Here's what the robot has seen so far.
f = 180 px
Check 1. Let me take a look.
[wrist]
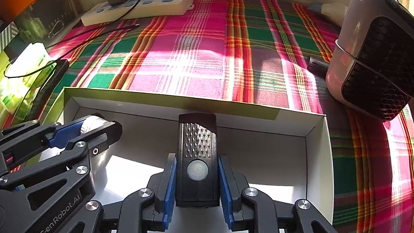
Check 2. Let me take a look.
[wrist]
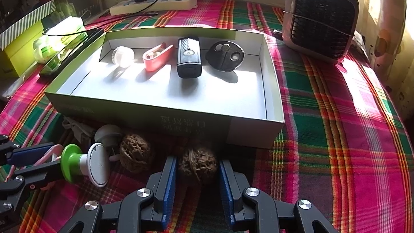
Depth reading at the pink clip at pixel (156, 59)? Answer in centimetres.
That's 20.3 cm.

